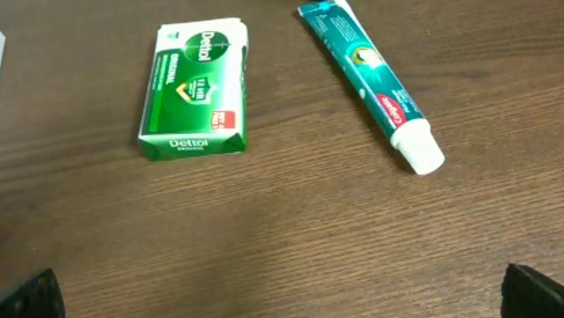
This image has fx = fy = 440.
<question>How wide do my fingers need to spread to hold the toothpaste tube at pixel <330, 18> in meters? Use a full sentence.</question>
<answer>The breadth of the toothpaste tube at pixel <330, 18> is about 0.023 meters.</answer>
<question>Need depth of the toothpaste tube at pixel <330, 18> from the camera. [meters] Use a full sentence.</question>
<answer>The camera sees the toothpaste tube at pixel <330, 18> at a depth of 0.291 meters.</answer>
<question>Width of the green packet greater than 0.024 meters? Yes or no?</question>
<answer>yes</answer>
